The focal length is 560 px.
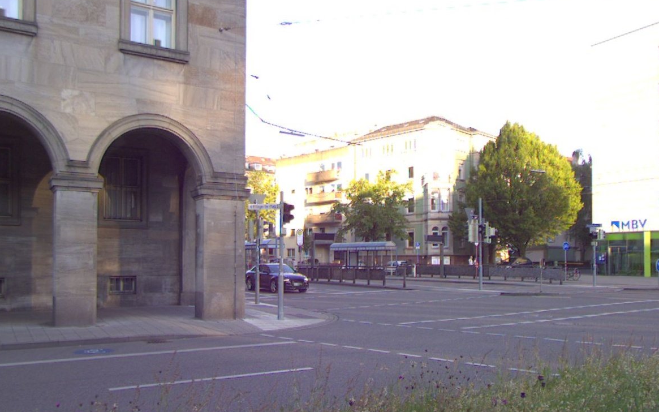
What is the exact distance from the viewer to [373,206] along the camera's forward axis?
60.8 m

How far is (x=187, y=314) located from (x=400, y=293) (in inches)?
477

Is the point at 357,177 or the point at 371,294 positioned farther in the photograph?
the point at 357,177

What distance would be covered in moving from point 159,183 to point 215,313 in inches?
201

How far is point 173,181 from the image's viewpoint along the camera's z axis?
58.2 ft

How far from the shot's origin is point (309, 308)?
18.0 meters

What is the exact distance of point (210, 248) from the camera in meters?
14.7

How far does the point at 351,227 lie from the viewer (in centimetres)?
7214

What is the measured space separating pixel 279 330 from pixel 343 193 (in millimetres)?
51602

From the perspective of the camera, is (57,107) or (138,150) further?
(138,150)

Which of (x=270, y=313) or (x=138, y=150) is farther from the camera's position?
(x=138, y=150)

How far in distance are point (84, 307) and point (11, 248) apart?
3960mm

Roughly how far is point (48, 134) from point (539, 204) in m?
53.3

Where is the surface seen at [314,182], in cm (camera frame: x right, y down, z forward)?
(-212, -307, 7718)

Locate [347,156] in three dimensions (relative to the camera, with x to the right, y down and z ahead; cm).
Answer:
(216, -610, 7337)

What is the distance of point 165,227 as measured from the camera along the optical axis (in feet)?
57.4

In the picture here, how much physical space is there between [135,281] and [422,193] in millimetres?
51050

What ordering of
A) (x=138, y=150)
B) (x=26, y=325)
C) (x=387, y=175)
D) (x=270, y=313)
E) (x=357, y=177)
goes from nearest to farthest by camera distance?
(x=26, y=325)
(x=270, y=313)
(x=138, y=150)
(x=357, y=177)
(x=387, y=175)

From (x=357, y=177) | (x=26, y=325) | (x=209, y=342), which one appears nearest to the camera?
(x=209, y=342)

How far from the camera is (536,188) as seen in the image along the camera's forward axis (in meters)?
57.4

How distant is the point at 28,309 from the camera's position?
14.4 m

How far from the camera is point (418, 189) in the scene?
65392mm

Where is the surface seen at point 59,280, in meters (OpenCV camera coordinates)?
(-6.30, 1.66, 12.59)
